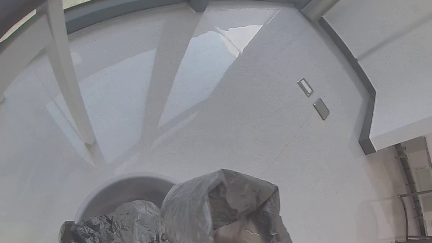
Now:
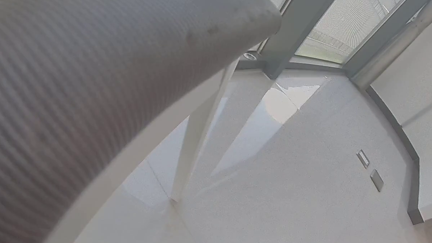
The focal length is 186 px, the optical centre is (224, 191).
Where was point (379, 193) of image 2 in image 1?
[323, 121]
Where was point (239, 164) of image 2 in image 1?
[154, 99]
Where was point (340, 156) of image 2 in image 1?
[277, 84]
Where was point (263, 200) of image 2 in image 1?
[181, 131]
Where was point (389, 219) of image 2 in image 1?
[335, 147]
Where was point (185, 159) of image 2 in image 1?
[72, 101]
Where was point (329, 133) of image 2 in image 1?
[265, 62]
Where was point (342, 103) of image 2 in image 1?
[286, 33]
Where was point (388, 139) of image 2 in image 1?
[341, 71]
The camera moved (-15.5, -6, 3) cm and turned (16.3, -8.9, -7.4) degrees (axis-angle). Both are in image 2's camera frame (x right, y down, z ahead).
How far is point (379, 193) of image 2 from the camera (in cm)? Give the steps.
Match in image 1: (323, 121)
Lens distortion: too large to triangulate
Estimated depth ≈ 93.1 cm
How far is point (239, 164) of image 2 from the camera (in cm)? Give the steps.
Match in image 1: (154, 99)
Lens distortion: too large to triangulate
Estimated depth ≈ 60.9 cm
